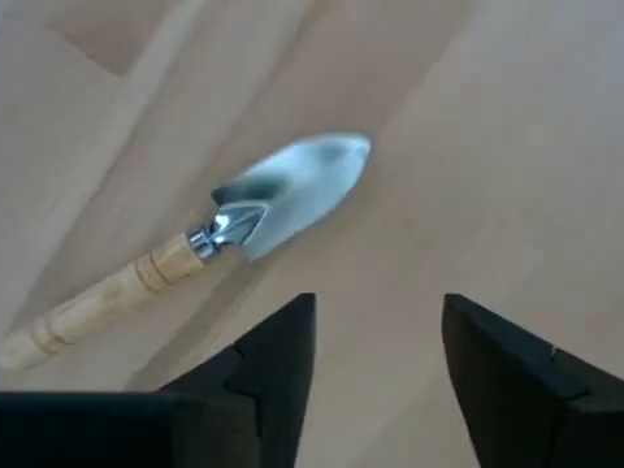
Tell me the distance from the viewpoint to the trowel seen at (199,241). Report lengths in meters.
I'd say 0.187 m.
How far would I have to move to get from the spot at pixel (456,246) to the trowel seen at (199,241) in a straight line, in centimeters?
approx 11.4 cm
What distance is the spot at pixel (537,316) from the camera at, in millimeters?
The camera is 193 mm from the spot at pixel (537,316).
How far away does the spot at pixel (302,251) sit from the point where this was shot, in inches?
The depth is 7.4 in.
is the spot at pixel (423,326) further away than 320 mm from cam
Nope.
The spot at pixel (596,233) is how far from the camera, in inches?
Somewhere near 7.2 in.
